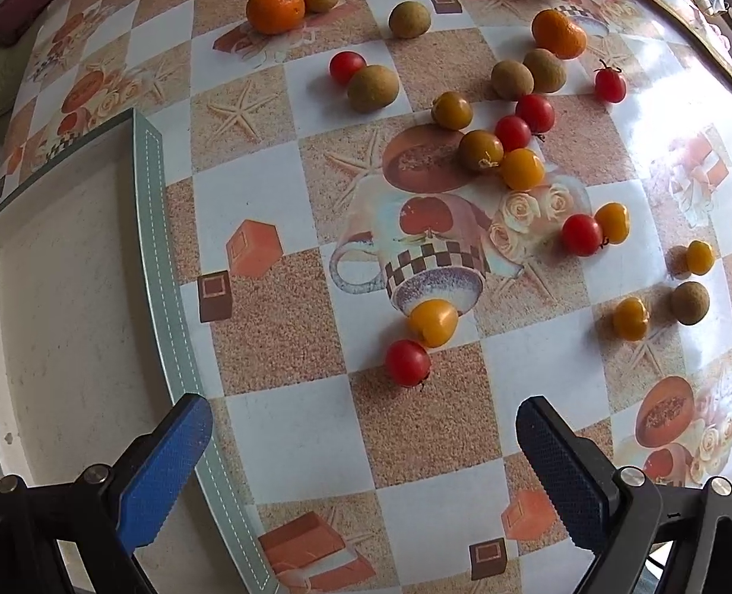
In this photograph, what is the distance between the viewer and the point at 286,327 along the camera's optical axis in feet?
0.579

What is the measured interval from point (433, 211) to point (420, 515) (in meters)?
0.155

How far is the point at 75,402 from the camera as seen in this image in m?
0.174

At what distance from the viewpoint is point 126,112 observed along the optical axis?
0.529ft

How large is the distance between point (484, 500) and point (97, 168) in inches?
12.33

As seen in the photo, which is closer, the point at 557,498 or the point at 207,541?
the point at 557,498

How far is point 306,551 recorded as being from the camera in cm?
16.3

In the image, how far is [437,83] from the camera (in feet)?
0.605

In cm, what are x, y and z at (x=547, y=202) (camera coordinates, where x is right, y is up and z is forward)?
(9.6, 5.0, 17.3)

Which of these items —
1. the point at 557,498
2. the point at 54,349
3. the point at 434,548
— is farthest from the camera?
the point at 54,349

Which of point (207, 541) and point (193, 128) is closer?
point (207, 541)

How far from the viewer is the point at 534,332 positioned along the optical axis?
0.551 ft

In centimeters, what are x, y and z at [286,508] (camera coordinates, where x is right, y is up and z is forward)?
(-4.1, -11.2, 16.7)

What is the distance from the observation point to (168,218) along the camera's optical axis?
185mm

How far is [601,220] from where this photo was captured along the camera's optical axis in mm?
157

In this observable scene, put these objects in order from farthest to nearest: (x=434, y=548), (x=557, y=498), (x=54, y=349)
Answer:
1. (x=54, y=349)
2. (x=434, y=548)
3. (x=557, y=498)

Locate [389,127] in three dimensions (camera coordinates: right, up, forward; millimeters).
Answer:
(13, 92, 183)

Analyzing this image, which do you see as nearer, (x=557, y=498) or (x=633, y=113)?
(x=557, y=498)

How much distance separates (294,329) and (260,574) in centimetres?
13.3

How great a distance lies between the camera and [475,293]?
17.2 cm

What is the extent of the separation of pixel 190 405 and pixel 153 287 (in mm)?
81

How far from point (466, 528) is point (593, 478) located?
124 millimetres

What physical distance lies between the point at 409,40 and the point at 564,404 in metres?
0.230
